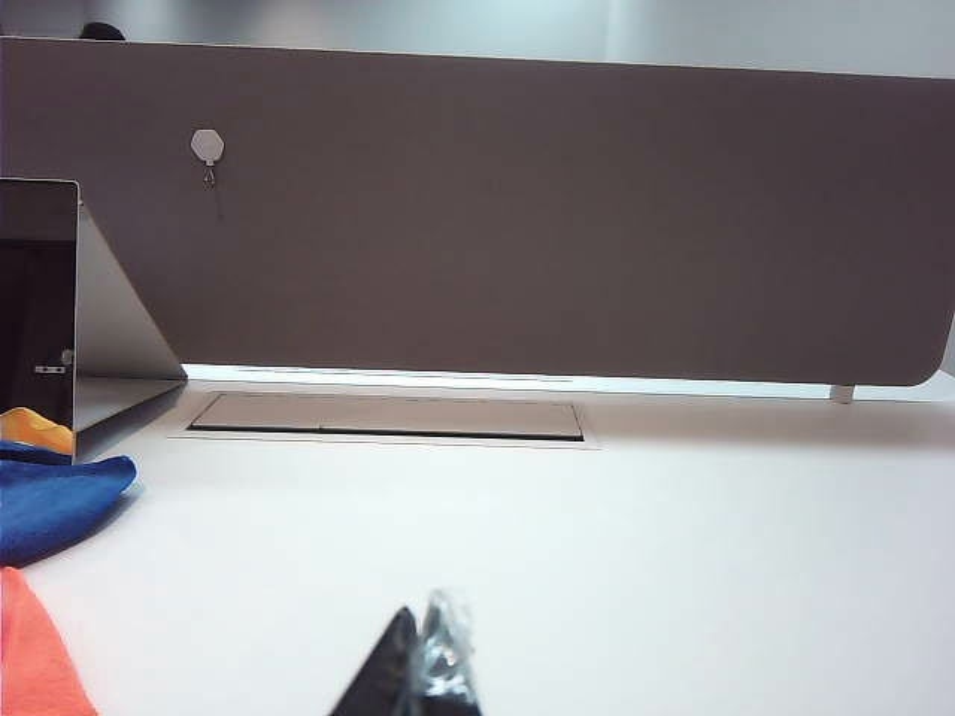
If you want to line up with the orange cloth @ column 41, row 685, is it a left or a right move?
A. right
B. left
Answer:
B. left
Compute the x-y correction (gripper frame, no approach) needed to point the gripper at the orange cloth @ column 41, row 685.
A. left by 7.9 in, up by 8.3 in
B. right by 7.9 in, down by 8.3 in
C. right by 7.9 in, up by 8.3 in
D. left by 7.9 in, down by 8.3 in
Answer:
D. left by 7.9 in, down by 8.3 in
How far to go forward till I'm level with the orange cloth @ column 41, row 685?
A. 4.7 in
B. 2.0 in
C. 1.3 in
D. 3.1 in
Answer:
A. 4.7 in
